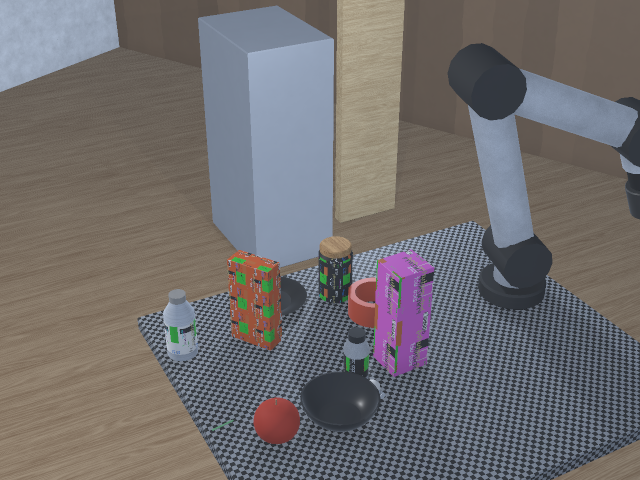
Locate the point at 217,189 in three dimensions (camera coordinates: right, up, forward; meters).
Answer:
(-0.390, 0.192, 3.365)

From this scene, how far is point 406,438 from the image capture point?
144.0 centimetres

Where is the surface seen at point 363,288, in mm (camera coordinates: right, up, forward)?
(86, -96, 1748)

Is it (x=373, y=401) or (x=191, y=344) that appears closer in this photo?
(x=373, y=401)

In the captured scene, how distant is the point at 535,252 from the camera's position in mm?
1690

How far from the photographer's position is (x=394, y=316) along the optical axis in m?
1.510

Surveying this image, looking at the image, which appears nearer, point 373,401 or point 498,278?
point 373,401

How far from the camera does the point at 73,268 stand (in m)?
3.235

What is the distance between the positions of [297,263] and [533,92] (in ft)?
5.963

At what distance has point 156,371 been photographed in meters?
2.735

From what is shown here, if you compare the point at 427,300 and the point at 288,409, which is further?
the point at 427,300

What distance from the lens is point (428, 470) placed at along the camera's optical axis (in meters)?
1.380

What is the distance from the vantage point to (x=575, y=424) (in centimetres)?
146.8

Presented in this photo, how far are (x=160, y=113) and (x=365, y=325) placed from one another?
301.1cm

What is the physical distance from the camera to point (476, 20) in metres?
3.918

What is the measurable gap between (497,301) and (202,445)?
108.5 cm

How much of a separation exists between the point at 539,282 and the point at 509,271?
0.103 metres
